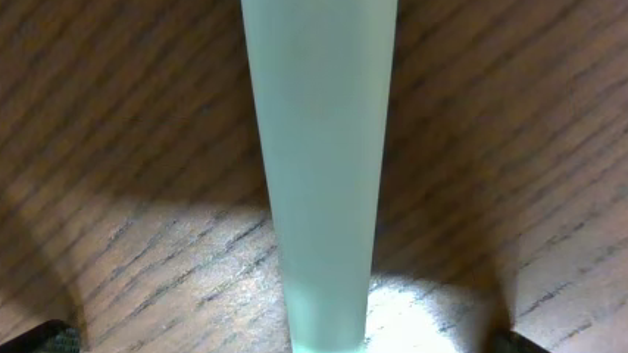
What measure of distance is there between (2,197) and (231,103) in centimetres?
4.7

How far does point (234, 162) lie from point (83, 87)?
0.092 ft

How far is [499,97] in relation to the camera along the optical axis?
7.9 centimetres

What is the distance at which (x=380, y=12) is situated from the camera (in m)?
0.07

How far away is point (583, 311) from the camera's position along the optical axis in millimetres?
94

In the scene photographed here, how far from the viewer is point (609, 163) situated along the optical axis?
83mm

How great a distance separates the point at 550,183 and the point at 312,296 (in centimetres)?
4.6

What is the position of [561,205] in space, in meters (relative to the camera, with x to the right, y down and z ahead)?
(0.043, 0.005, 0.086)

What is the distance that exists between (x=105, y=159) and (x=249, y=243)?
30mm

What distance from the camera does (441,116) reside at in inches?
3.15

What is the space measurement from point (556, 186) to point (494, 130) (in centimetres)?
1.6

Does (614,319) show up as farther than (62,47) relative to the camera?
Yes

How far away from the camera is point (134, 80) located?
0.08 m

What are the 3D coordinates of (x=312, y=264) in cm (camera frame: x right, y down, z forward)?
(0.0, 1.6, 8.4)

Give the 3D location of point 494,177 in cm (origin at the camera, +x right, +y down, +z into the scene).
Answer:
(3.1, 0.0, 8.4)

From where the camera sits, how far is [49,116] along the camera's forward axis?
79 millimetres

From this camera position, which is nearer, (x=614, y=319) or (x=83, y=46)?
(x=83, y=46)

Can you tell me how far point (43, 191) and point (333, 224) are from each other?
53 mm

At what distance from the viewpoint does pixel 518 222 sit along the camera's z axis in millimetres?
87

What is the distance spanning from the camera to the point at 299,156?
77 millimetres
